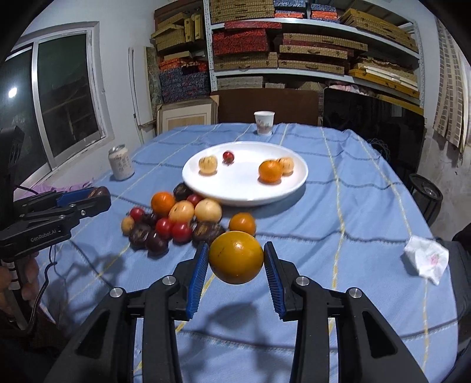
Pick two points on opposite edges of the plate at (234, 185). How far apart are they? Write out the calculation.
Physical span ~ 24.3 cm
Edges: (182, 173), (307, 173)
Apparent span = 307 - 182 = 125 px
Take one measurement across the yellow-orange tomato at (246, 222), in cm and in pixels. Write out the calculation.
Physical span ~ 3.5 cm
Edges: (230, 219), (255, 225)
Apparent span = sqrt((255 - 230)**2 + (225 - 219)**2) = 26 px
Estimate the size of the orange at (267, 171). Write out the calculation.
Physical span ~ 4.6 cm
Edges: (258, 171), (282, 171)
Apparent span = 282 - 258 = 24 px
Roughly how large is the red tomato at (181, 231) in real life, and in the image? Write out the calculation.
Physical span ~ 2.9 cm
Edges: (181, 222), (181, 243)
Apparent span = 243 - 222 = 21 px
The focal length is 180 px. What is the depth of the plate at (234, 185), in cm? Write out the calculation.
Distance = focal length * physical span / apparent span = 180 * 24.3 / 125 = 35.0 cm
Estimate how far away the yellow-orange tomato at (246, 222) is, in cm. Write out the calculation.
Distance = focal length * physical span / apparent span = 180 * 3.5 / 26 = 24.2 cm
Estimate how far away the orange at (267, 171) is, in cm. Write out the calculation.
Distance = focal length * physical span / apparent span = 180 * 4.6 / 24 = 34.5 cm
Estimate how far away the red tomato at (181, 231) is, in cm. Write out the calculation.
Distance = focal length * physical span / apparent span = 180 * 2.9 / 21 = 24.9 cm
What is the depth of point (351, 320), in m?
0.048
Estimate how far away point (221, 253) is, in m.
0.108
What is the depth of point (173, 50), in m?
1.293
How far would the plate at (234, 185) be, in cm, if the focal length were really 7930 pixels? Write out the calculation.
Distance = focal length * physical span / apparent span = 7930 * 24.3 / 125 = 1541.6 cm
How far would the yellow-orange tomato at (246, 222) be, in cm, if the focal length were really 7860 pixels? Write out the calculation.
Distance = focal length * physical span / apparent span = 7860 * 3.5 / 26 = 1058.1 cm
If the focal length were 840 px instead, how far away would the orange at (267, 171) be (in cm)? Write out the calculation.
Distance = focal length * physical span / apparent span = 840 * 4.6 / 24 = 161.0 cm
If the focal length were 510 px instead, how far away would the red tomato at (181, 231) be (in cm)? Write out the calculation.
Distance = focal length * physical span / apparent span = 510 * 2.9 / 21 = 70.4 cm
